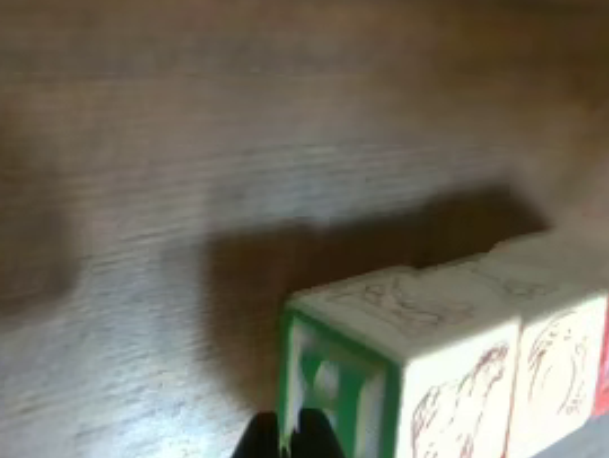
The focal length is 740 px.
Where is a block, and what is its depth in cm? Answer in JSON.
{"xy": [400, 339], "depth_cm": 11.7}
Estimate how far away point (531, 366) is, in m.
0.133
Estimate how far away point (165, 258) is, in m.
0.117
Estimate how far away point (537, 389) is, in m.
0.136
